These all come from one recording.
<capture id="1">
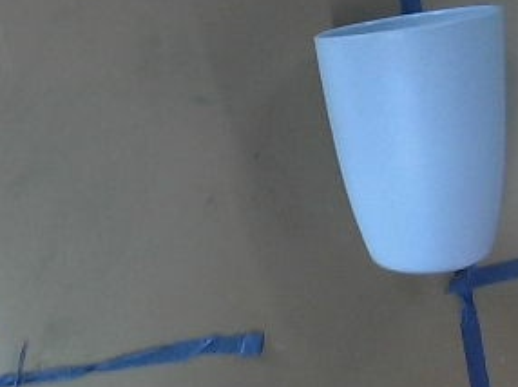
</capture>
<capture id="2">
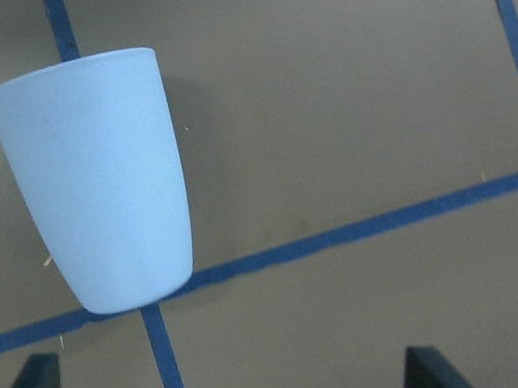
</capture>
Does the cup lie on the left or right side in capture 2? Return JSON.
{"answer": "left"}
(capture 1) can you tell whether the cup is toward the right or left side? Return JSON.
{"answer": "right"}
